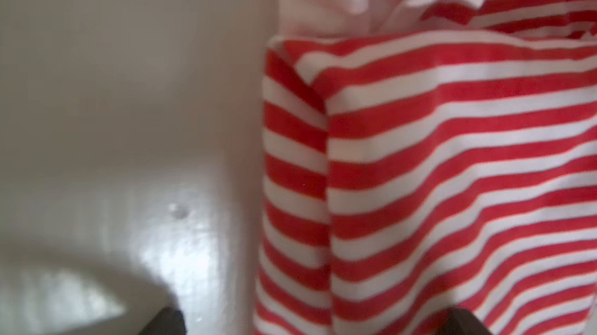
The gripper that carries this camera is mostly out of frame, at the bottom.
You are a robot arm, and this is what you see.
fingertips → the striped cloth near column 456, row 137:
6.1 cm
